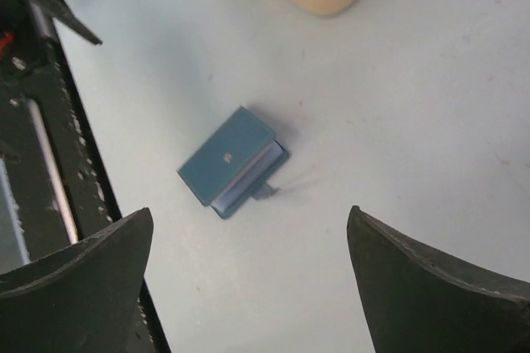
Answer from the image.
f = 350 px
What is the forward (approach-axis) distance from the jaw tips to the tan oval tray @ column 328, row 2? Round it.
30 cm.
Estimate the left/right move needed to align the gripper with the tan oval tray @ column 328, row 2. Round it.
9 cm right.
